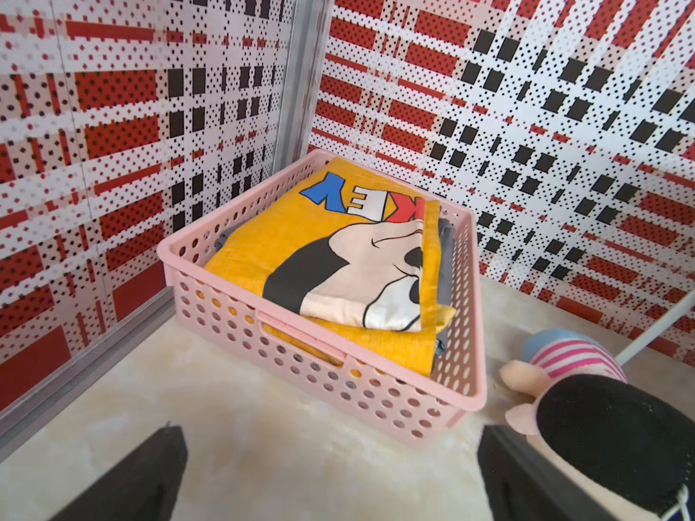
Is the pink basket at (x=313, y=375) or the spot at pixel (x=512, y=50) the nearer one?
The pink basket at (x=313, y=375)
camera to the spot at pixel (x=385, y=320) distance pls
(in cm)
24 cm
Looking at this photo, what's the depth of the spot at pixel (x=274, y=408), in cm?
25 cm
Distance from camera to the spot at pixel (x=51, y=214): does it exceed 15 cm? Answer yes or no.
Yes
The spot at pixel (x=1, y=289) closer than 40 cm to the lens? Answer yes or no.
Yes
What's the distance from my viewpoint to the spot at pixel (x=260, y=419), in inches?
9 in
